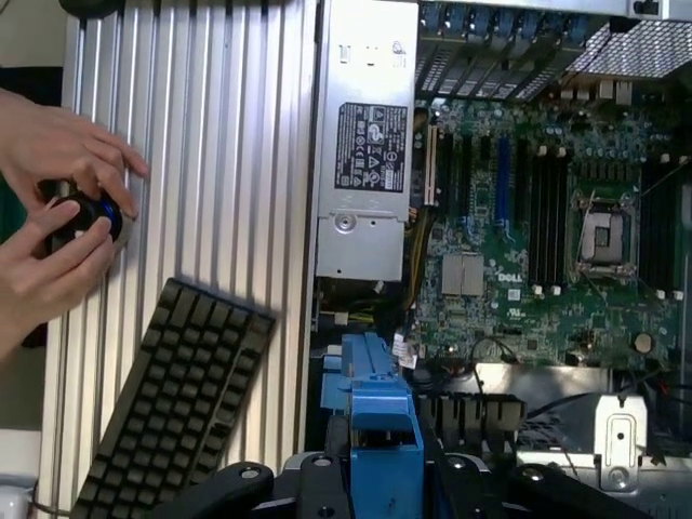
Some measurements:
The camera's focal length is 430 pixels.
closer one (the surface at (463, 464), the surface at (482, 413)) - The surface at (463, 464).
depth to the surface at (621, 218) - 46.7 centimetres.
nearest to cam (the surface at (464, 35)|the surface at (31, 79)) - The surface at (464, 35).
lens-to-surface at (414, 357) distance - 40.4 centimetres.
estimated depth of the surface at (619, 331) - 46.7 centimetres.
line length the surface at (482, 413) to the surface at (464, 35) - 33.3 centimetres.
